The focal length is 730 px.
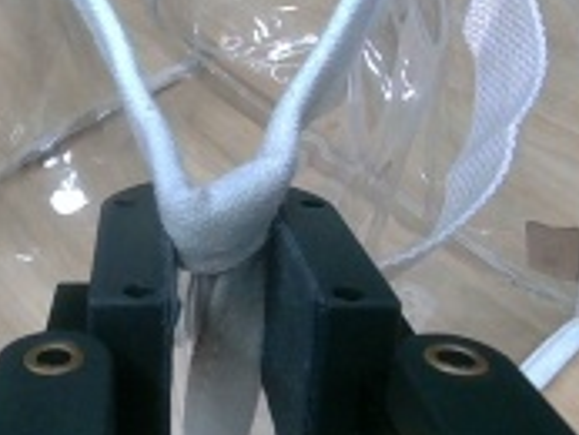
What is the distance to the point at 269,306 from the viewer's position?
10.4cm

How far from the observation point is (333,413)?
83 millimetres

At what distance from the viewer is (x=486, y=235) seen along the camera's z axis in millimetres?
352

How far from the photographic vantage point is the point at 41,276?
1.069 ft

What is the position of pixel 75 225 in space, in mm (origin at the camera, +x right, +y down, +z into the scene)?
(-105, 4, 347)

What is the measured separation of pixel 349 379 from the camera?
0.08m

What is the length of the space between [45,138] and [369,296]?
34.0 centimetres

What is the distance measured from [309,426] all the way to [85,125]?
0.34 m

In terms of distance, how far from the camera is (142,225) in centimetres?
9.2

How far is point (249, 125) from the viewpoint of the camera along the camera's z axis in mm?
398

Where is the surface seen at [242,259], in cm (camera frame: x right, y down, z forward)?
(-0.7, 0.6, 10.0)

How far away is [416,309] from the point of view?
32.4cm

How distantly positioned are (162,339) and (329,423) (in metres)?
0.02

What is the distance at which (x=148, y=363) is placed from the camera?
7.6 centimetres

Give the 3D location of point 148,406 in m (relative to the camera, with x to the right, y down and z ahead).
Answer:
(-0.015, 0.020, 0.077)
